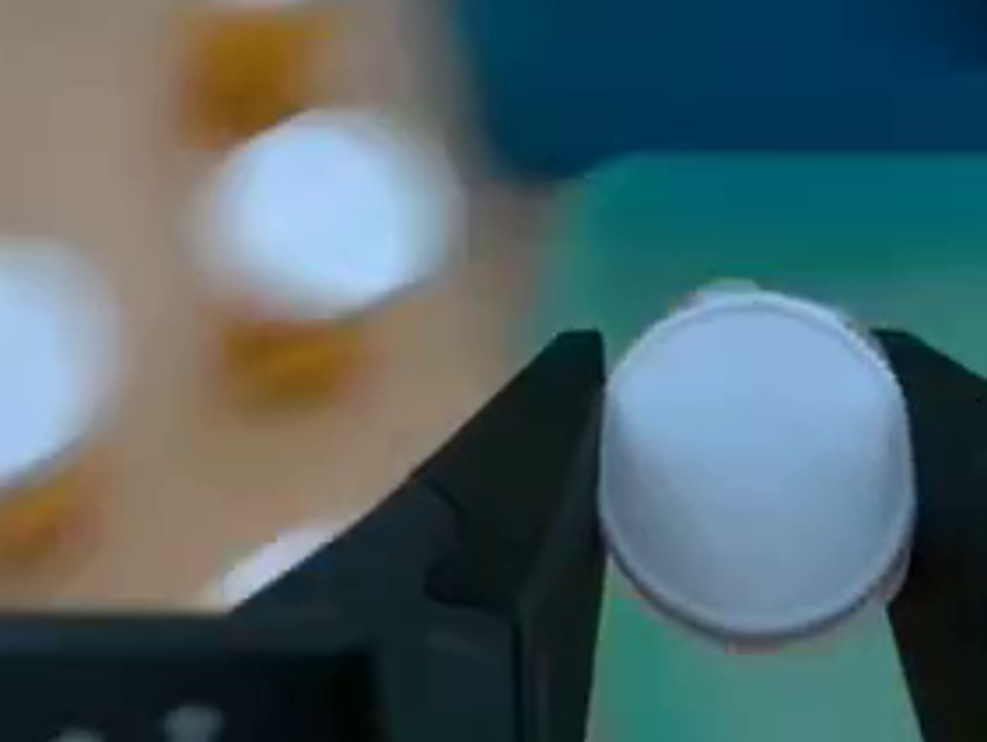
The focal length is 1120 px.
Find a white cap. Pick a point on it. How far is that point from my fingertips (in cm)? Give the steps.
Where the fingertips would meet: at (721, 412), depth ≈ 10.9 cm
White cap: at (754, 463), depth ≈ 8.8 cm
Forward = object depth − fingertip depth = 8.8 − 10.9 = -2.1 cm
Right of the fingertips ≈ 0.1 cm
Down from the fingertips ≈ 0.1 cm
Total distance = √(forward² + right² + down²) = √((-2.1)² + 0.1² + 0.1²) = 2.1 cm
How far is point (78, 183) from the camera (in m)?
0.275
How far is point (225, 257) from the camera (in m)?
0.216
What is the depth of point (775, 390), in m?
0.090
